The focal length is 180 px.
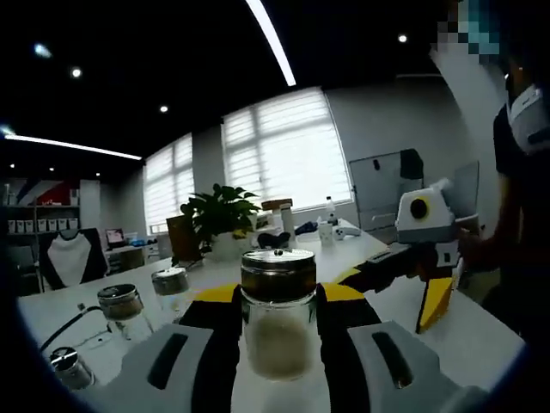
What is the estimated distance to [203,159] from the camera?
8.989ft

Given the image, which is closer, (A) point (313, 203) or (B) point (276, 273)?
(B) point (276, 273)

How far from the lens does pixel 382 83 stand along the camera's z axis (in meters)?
1.922

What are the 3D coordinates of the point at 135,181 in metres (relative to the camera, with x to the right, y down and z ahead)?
(-3.547, -0.569, 3.329)

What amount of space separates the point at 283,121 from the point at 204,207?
2.078 meters

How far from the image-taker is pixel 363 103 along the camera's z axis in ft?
6.716

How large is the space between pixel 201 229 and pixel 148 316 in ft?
1.761

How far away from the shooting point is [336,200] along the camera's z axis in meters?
2.250

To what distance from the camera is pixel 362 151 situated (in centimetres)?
208.5

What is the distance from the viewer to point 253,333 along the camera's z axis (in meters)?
0.089

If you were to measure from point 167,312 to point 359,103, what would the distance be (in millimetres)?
2743

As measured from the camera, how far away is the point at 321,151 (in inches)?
90.39

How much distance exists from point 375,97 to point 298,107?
1162mm

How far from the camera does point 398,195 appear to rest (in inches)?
68.47

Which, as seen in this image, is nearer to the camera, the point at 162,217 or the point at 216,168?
the point at 216,168

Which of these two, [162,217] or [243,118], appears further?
[162,217]

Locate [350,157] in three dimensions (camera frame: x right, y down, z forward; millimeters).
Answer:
(884, -594, 2136)

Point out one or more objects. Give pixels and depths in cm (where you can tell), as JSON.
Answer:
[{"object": "white tabletop", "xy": [481, 340]}, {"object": "white pot", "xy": [225, 248], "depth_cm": 77.9}, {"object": "stand", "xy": [378, 191], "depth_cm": 181.1}]
